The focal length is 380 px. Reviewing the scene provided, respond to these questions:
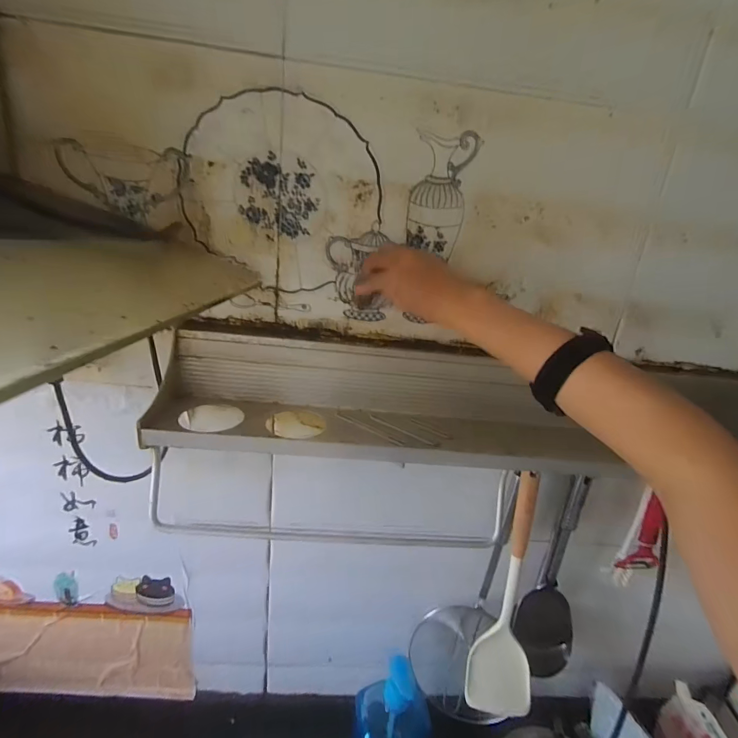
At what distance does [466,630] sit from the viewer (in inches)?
26.98

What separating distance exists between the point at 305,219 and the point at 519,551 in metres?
0.523

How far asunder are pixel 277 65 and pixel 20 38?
0.827 ft

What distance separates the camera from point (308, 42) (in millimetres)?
390

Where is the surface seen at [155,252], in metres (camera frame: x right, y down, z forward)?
(-0.236, -0.129, 0.417)

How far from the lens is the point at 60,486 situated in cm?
54.3

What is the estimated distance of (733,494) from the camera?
21.6 cm

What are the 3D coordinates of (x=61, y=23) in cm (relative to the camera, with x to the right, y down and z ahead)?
(-30.6, -34.4, 37.5)

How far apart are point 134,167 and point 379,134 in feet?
0.897

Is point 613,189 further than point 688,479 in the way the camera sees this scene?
Yes

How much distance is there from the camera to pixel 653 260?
0.485 metres

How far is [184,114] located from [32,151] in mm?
169

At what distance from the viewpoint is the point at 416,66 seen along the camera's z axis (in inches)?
15.76

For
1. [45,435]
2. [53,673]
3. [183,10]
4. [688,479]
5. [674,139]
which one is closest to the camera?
[688,479]

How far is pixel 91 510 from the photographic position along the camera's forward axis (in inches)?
22.19

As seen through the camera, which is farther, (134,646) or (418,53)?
(134,646)

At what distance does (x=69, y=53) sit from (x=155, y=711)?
104.3 cm

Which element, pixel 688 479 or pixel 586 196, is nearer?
pixel 688 479

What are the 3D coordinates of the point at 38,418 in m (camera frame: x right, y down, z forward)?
(-0.443, 0.067, 0.506)

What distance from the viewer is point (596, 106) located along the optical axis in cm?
42.4

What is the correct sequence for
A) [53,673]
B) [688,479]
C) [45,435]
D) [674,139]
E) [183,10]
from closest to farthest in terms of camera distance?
[688,479] < [183,10] < [674,139] < [45,435] < [53,673]

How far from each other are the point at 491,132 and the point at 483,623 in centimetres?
74.4

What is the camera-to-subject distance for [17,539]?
579 mm
